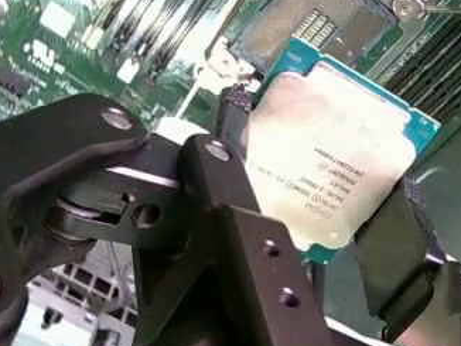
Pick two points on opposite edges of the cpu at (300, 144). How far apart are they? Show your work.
True span: about 4.2 cm
Edges: (250, 114), (385, 197)
Span in pixels = sqrt((385 - 250)^2 + (197 - 114)^2) = 158 px
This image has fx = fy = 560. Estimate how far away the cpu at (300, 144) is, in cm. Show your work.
Distance from the camera = focal length * true span / span in pixels = 560 * 4.2 / 158 = 14.9 cm
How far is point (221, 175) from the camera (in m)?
0.109
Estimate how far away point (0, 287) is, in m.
0.065
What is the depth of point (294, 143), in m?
0.143
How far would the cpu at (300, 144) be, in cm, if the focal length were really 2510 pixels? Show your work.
Distance from the camera = focal length * true span / span in pixels = 2510 * 4.2 / 158 = 66.7 cm
